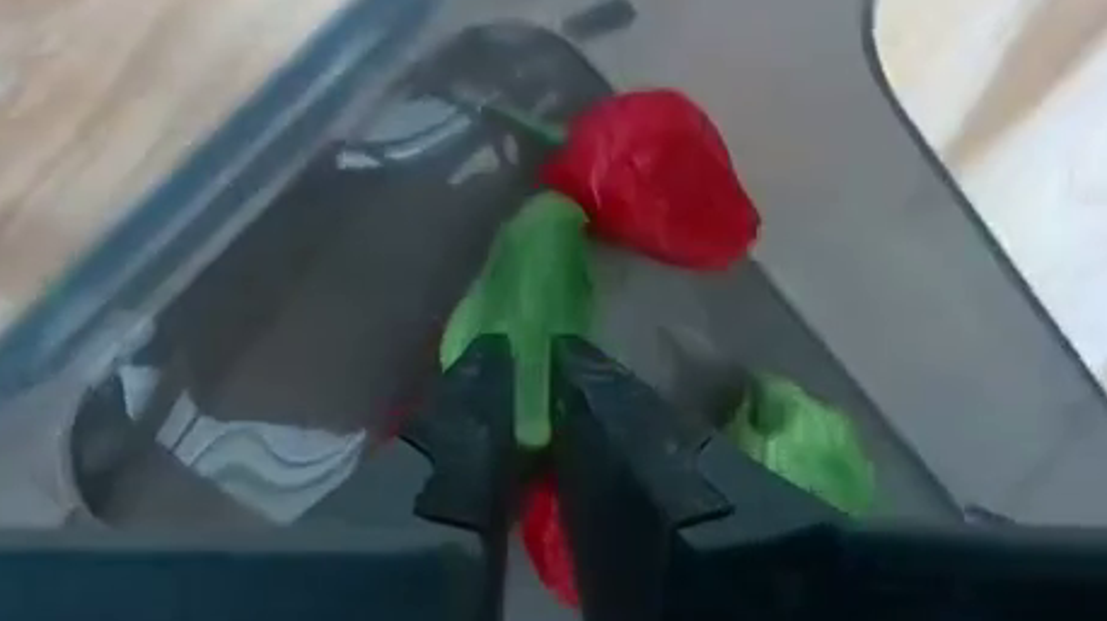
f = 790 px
- gripper opening for the wrinkled red pepper seen at (641, 167): 0.027 m
- the wrinkled red pepper seen at (641, 167) span: 0.037 m
- depth to the wrinkled red pepper seen at (641, 167): 0.130 m
